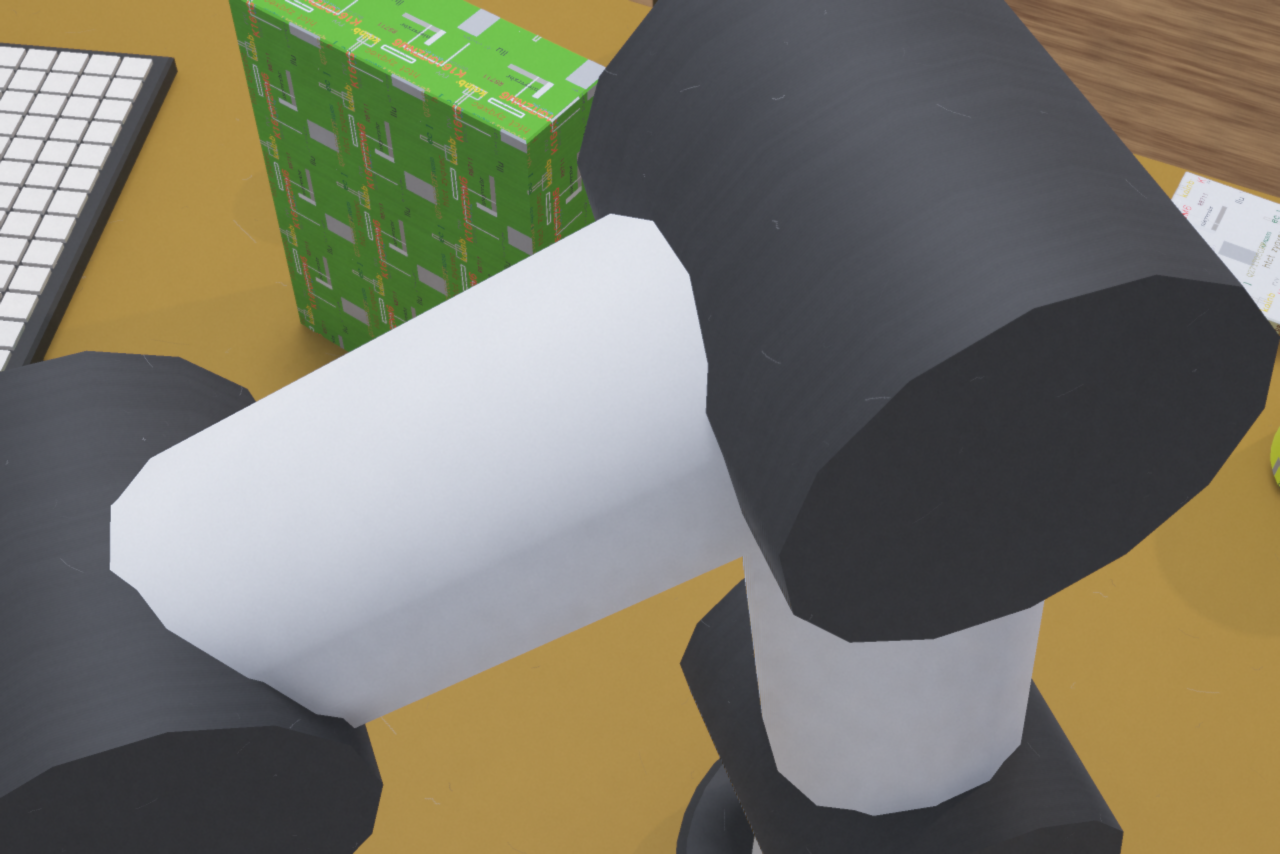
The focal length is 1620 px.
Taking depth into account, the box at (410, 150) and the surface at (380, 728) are 24.3 cm apart.
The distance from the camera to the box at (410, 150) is 66.8 cm.
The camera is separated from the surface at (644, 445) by 33.0 cm.
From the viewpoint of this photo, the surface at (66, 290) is 83.3 cm away.
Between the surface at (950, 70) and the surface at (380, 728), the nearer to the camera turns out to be the surface at (950, 70).
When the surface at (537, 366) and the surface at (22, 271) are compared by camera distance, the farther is the surface at (22, 271).
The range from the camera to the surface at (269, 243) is 87.0 cm.
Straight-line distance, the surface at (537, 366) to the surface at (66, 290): 57.0 cm.
